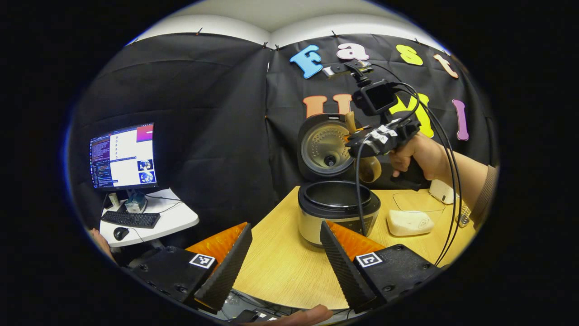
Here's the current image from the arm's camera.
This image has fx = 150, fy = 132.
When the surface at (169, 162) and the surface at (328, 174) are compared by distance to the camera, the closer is the surface at (328, 174).
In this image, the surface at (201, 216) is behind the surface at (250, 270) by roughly 20.4 in.
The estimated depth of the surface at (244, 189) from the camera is 35.6 in.
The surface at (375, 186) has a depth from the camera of 27.6 in.
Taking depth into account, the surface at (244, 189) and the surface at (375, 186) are 31.9 in apart.
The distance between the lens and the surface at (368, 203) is 11.4 in.
